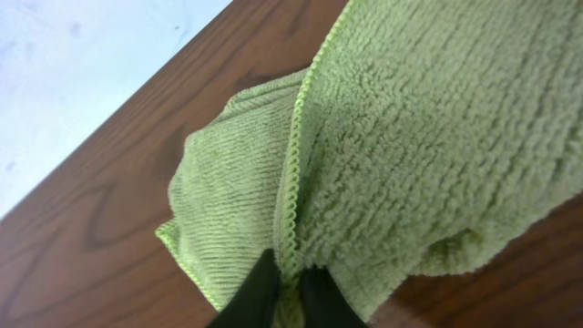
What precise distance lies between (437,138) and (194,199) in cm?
11.1

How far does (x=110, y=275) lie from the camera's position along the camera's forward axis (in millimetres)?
196

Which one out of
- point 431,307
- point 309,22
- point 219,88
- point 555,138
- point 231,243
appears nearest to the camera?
point 555,138

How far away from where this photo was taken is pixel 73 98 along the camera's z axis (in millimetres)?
245

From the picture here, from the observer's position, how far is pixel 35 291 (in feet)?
0.790

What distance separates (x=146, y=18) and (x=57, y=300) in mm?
220

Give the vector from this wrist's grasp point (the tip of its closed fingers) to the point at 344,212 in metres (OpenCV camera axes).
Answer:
(0.018, -0.019, -0.002)

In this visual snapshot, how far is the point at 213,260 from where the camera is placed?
0.133 m

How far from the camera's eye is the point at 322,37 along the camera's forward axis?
15.2cm

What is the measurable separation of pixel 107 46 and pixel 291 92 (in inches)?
6.63

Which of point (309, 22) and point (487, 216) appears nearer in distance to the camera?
point (487, 216)

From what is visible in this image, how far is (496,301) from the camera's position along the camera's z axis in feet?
0.307

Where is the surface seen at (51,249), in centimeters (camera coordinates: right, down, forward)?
(-19.7, 7.2, 24.3)

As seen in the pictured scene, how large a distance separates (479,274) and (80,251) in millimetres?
254

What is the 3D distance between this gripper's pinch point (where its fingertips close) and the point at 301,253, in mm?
14

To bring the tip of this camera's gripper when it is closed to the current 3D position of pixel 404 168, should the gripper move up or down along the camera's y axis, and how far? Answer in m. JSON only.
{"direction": "up", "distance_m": 0.033}

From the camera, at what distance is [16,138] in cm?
25.9

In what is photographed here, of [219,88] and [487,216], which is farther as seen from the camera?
[219,88]

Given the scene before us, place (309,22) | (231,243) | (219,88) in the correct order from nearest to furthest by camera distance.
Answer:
(231,243)
(309,22)
(219,88)

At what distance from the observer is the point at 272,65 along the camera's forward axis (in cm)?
16.5

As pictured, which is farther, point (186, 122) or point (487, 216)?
point (186, 122)

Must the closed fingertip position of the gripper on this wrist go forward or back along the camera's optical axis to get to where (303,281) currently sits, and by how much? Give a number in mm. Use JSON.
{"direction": "back", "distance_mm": 21}

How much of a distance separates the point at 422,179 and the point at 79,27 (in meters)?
0.242

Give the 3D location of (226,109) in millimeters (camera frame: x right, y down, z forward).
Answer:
(-35, -29, 165)

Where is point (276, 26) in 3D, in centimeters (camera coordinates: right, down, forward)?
(-0.7, -7.9, 17.1)

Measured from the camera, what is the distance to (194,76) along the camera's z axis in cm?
19.9

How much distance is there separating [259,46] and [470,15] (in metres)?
0.110
